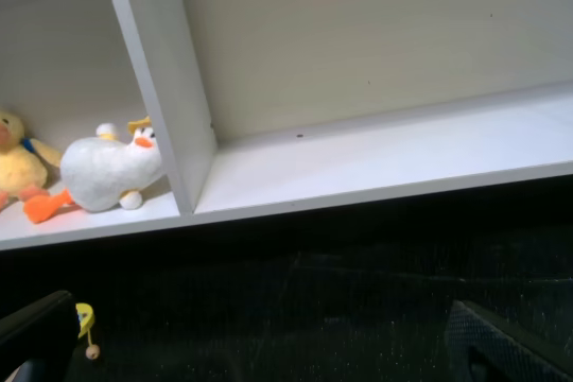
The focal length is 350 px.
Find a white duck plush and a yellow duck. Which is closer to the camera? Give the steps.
White duck plush: pixel (111, 169), depth ≈ 34.0 cm
Yellow duck: pixel (10, 160), depth ≈ 42.8 cm
Depths: 34.0 < 42.8
Closer: white duck plush
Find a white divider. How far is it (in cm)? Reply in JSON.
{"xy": [152, 19], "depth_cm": 29.2}
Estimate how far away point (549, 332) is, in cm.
25.4
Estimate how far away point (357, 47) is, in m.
0.44
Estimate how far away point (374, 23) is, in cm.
42.5
